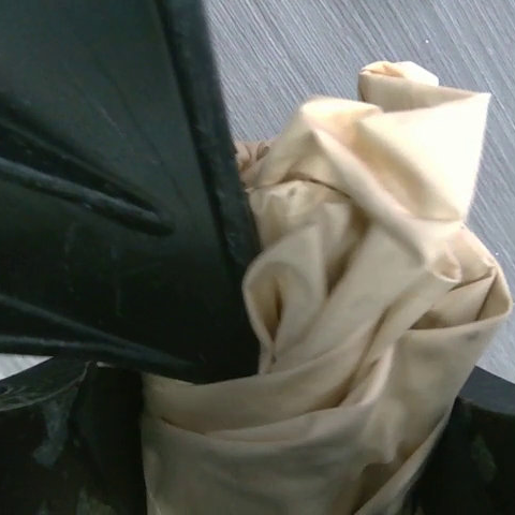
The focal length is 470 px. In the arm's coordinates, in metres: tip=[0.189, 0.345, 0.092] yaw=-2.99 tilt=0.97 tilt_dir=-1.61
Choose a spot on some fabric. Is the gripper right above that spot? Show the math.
Fabric: at (378, 300)
Spot straight below the gripper: (223, 303)
Error right in the image ≈ -0.004 m
Error up in the image ≈ 0.006 m
Image right, in the arm's axes = (cos(yaw), sin(yaw)) = (cos(-2.99), sin(-2.99)) = (-0.989, -0.151)
Image up, in the arm's axes = (-sin(yaw), cos(yaw)) = (0.151, -0.989)
Move = error right · image right + error up · image up = -0.004 · (-0.989, -0.151) + 0.006 · (0.151, -0.989) = (0.005, -0.005) m
New position = tip + move = (0.189, 0.345) + (0.005, -0.005) = (0.194, 0.340) m
Length of the move = √(0.005² + (-0.005)²) = 0.007 m
Lined up (within 0.02 m)? 0.007 < 0.02, so yes
